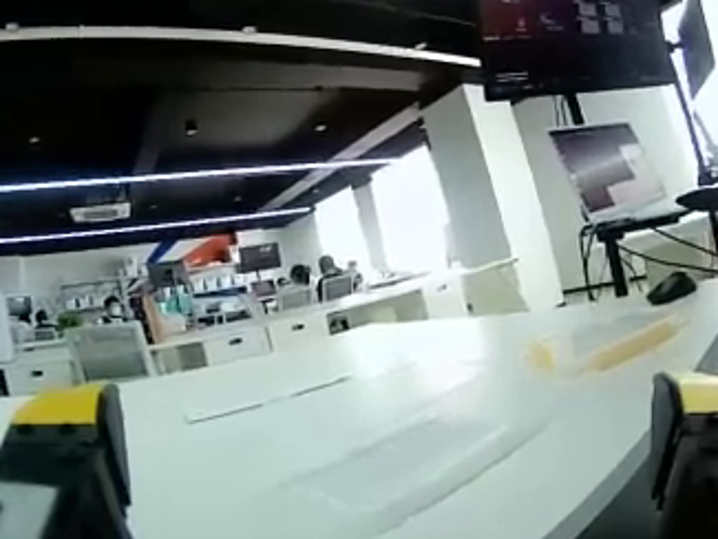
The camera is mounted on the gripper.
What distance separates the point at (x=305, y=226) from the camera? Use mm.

6587

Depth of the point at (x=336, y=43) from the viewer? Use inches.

132.6

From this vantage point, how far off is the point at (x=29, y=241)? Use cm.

554.6

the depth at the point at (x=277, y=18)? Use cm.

316.6

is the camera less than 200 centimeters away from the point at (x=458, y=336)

Yes

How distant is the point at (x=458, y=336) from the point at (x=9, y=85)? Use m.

3.620

